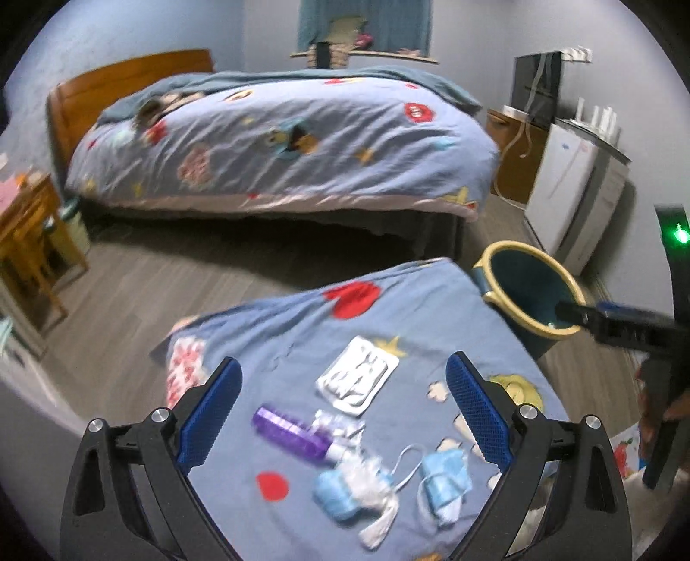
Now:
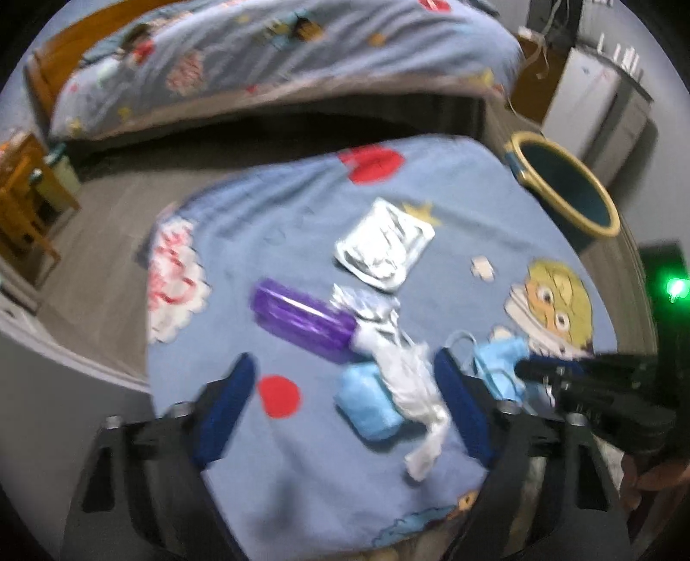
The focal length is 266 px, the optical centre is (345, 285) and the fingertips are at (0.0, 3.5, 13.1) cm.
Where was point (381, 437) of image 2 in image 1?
[342, 518]
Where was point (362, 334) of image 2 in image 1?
[333, 448]
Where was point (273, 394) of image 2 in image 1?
[268, 485]
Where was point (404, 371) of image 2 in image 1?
[361, 475]
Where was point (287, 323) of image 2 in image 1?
[278, 437]
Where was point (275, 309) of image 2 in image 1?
[270, 426]
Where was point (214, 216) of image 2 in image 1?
[221, 341]
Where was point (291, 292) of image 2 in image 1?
[282, 414]
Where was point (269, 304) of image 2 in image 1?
[265, 423]
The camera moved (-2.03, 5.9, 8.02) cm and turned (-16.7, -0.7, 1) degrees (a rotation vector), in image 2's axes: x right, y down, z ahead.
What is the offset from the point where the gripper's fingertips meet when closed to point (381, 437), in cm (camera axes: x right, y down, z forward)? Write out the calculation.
In image 1: (342, 518)
Lens distortion: too large to triangulate
Depth ~ 16.0 cm
Right of the camera ~ 2.5 cm
Down from the camera ~ 10.4 cm
From the fingertips = (right, down, depth) - fingertips = (2.5, 10.4, 16.0) - (0.0, 3.5, 13.1) = (2.5, 6.9, 2.9) cm
Between the fingers? no
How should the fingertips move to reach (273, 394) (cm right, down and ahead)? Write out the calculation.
In image 1: (268, 485)
Lens distortion: too large to triangulate
Depth ~ 19.0 cm
Right of the camera ~ -5.6 cm
Down from the camera ~ 8.6 cm
From the fingertips = (right, down, depth) - fingertips = (-5.6, 8.6, 19.0) - (0.0, 3.5, 13.1) = (-5.6, 5.1, 5.9) cm
Between the fingers? no
